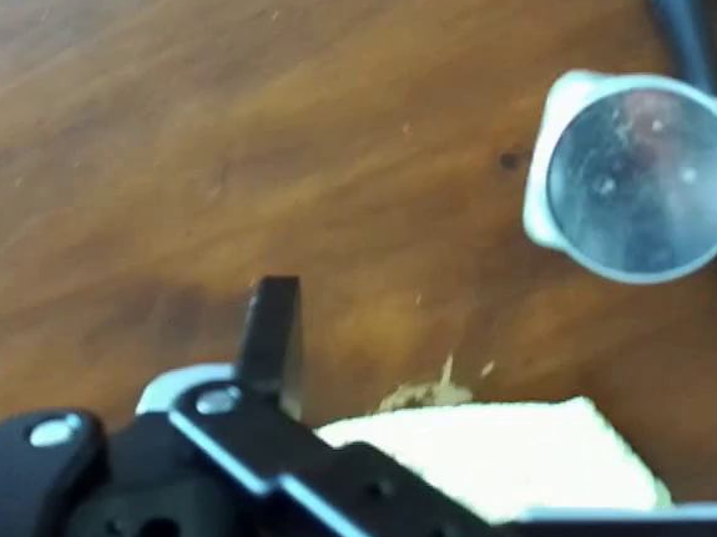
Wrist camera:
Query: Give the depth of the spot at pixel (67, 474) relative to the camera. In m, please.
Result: About 0.102m.
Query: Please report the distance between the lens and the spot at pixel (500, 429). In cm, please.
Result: About 30.3cm.
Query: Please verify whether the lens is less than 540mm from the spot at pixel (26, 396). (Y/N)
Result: Y.
